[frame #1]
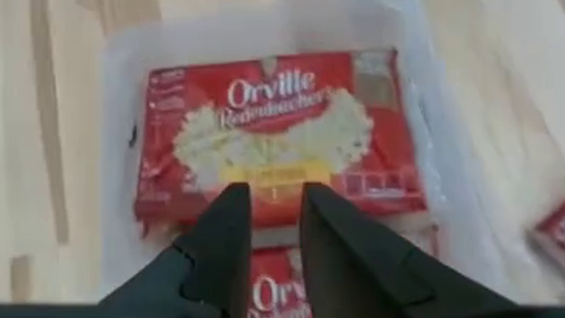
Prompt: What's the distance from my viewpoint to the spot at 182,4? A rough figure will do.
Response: ~14 in

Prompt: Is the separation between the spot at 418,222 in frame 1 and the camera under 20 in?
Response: Yep

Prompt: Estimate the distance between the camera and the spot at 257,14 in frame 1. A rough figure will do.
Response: ~14 in

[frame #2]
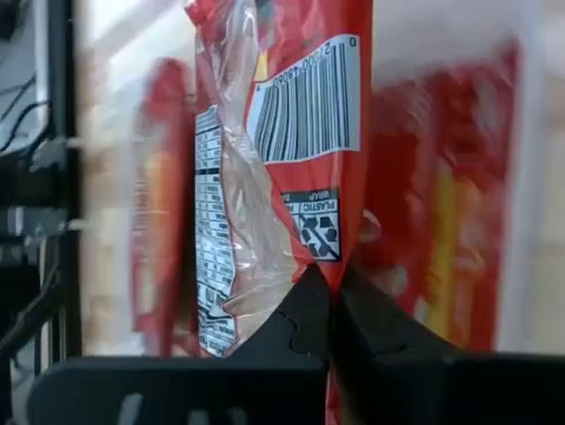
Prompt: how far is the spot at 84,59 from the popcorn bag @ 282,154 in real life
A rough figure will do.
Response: ~20 in

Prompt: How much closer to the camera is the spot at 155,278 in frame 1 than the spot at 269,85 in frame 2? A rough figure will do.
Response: 2 in

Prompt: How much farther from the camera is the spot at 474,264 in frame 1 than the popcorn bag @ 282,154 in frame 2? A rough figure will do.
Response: 7 in

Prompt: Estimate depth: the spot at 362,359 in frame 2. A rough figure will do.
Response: ~3 in

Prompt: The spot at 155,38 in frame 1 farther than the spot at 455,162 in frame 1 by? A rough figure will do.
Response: ~2 in

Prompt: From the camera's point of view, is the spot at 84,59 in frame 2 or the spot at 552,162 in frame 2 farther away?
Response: The spot at 84,59 in frame 2

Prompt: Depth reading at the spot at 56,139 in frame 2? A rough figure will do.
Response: ~19 in

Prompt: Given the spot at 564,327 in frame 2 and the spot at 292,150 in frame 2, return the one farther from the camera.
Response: The spot at 564,327 in frame 2

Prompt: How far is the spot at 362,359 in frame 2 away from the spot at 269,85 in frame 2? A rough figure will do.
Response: ~3 in

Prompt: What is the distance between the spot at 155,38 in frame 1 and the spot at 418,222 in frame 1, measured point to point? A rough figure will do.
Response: ~8 in

